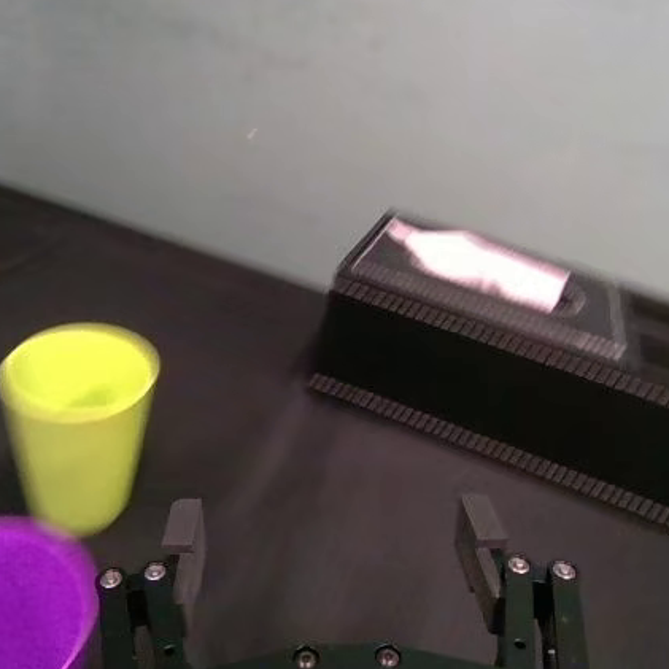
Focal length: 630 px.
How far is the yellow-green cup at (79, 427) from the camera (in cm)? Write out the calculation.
Actual span ≈ 6.0 cm
Edges: (3, 410), (143, 441)
Span in the image = √((143 - 3)² + (441 - 410)²) = 143 px
Distance = focal length · actual span / span in the image = 630 · 6.0 / 143 = 26.4 cm
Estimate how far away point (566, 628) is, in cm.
14.0
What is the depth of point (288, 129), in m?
0.783
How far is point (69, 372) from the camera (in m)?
0.299
